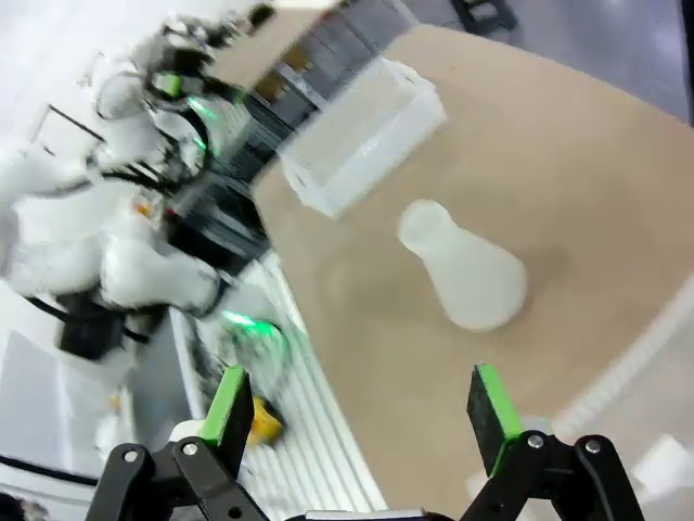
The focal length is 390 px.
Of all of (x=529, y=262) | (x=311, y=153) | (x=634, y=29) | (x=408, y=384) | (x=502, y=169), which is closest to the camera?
(x=529, y=262)

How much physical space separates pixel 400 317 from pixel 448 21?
248.9 centimetres

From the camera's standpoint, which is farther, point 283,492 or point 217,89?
point 283,492

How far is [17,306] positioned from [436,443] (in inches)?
127.63

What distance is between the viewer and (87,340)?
7.844 ft

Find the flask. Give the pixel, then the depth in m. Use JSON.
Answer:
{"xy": [466, 275], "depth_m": 0.358}

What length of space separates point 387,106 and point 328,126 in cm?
12.7

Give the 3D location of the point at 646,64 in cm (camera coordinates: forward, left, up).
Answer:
(123.5, -135.5, 92.0)

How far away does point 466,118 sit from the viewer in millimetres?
587

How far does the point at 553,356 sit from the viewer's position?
0.368m

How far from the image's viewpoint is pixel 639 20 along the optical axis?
1301mm

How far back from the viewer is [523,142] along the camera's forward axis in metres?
0.498

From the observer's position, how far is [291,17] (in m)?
1.548

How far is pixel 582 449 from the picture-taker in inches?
3.20

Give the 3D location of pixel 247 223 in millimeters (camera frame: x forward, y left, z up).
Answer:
(2322, 614, 267)

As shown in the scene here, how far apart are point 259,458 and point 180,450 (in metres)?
0.764

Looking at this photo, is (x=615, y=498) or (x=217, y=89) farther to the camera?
(x=217, y=89)

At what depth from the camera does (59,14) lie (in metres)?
2.364
